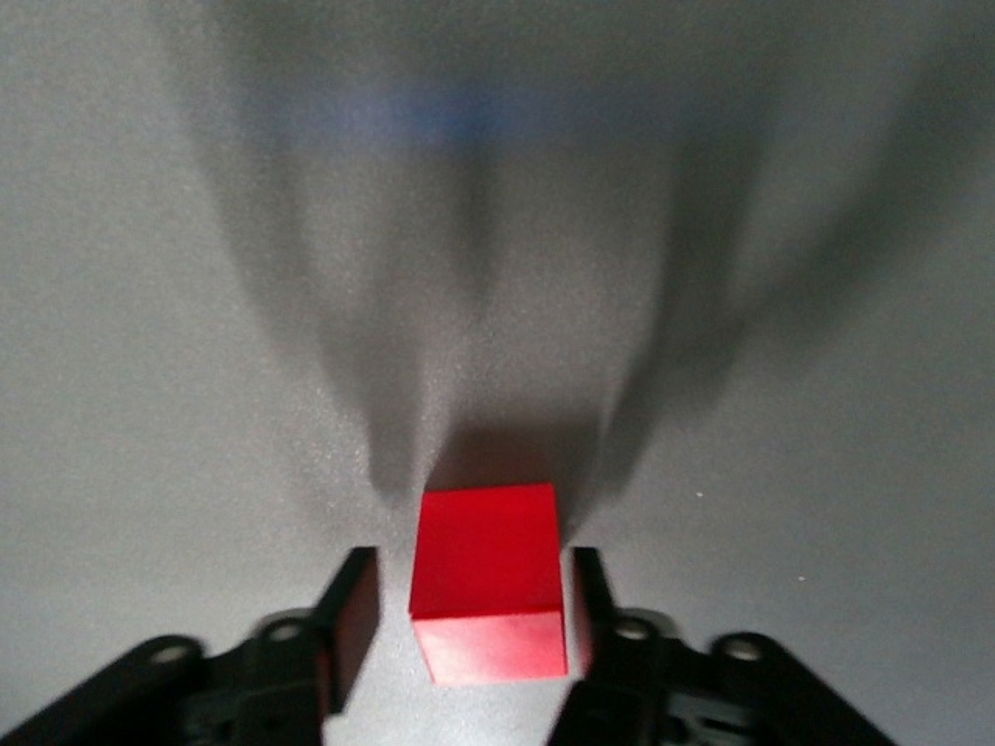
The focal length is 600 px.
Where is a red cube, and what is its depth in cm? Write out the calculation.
Position in the image: (484, 582)
Edge pixels: (479, 487), (491, 682)
Apparent size = √((491 - 479)² + (682 - 487)²) = 195 px
Real size ≈ 4.7 cm
Distance from the camera = focal length · real size / apparent size = 600 · 4.7 / 195 = 14.5 cm
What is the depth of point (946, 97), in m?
0.10
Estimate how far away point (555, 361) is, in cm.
13.3
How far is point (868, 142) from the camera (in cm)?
10.4
